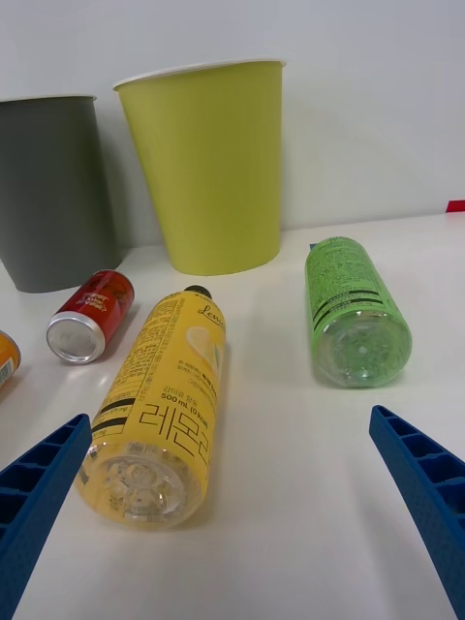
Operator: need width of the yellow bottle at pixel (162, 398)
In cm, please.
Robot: 5.9 cm
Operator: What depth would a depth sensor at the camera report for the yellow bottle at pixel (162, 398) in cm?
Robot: 18.6 cm
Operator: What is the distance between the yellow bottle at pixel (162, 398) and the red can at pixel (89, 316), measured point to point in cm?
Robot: 17.1 cm
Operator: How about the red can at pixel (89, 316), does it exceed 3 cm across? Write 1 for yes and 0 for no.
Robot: 1
